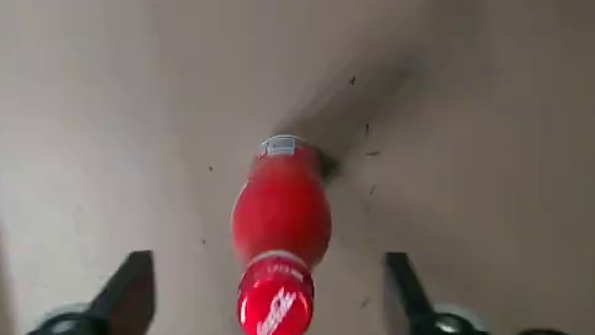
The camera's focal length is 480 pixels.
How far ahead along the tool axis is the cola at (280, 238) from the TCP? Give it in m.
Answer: roughly 0.047 metres
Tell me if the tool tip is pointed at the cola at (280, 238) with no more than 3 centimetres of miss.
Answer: yes
